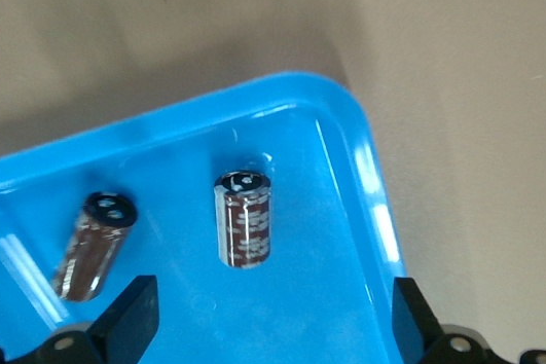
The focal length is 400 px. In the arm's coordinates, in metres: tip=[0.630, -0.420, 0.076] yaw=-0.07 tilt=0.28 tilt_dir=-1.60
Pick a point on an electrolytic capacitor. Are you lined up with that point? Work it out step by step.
Electrolytic capacitor: at (244, 218)
Going straight down, the gripper lands at: (281, 207)
Offset right in the image ≈ -0.018 m
Offset up in the image ≈ 0.006 m, after correcting for the viewing angle (in raw pixels, the point is below the landing spot)
Image right, in the arm's axes = (cos(yaw), sin(yaw)) = (cos(-0.07), sin(-0.07)) = (0.998, -0.070)
Image up, in the arm's axes = (-sin(yaw), cos(yaw)) = (0.070, 0.998)
Move = offset right × image right + offset up × image up = -0.018 × (0.998, -0.070) + 0.006 × (0.070, 0.998) = (-0.018, 0.007) m
Target = tip + move = (0.630, -0.420) + (-0.018, 0.007) = (0.612, -0.413) m
Distance to move = √((-0.018)² + 0.007²) = 0.019 m
Lined up (within 0.02 m)? 0.019 < 0.02, so yes
